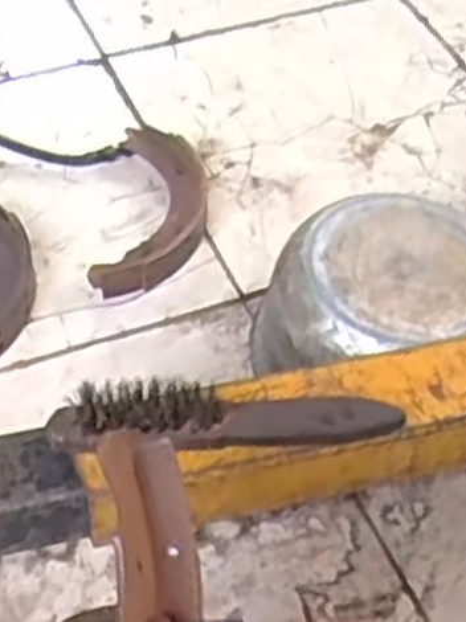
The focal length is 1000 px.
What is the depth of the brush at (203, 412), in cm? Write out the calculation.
Edge pixels: (46, 422), (403, 410)
Actual span across the line of sight ~ 23.8 cm
Span in the image = sqrt((403 - 46)**2 + (422 - 410)**2) = 357 px
Distance from the camera = focal length * actual span / span in the image = 1000 * 23.8 / 357 = 66.7 cm
